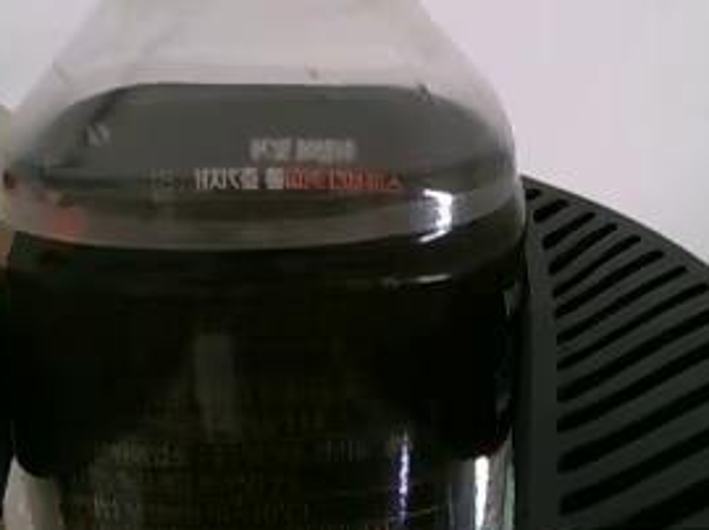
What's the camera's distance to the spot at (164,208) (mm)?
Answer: 96 mm
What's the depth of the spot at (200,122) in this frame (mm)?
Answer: 98 mm
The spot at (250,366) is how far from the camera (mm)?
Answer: 96 mm
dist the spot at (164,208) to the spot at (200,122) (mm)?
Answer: 9 mm
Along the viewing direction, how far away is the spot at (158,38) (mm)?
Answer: 104 mm
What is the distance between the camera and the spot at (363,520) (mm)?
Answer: 104 mm
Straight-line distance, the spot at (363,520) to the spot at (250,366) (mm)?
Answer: 21 mm
